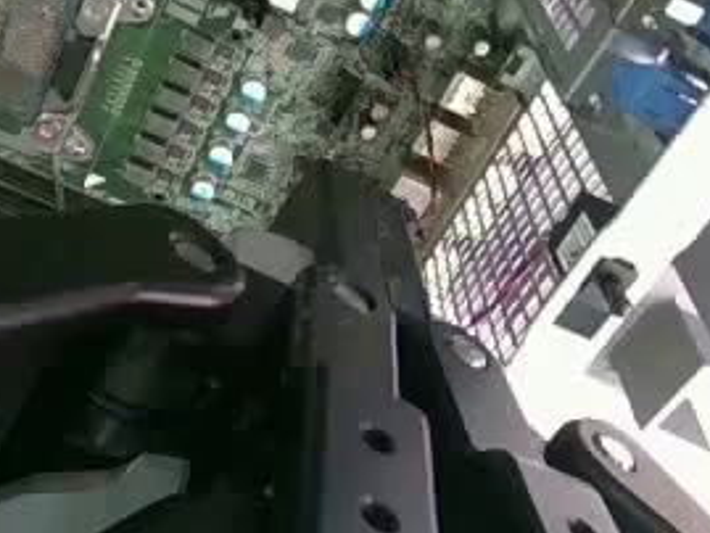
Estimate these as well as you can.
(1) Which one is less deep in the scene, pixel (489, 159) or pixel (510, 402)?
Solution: pixel (510, 402)
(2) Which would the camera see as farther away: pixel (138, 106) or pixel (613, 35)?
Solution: pixel (138, 106)
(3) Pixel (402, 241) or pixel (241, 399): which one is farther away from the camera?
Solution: pixel (402, 241)
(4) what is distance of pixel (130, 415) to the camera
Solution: 10.8 centimetres
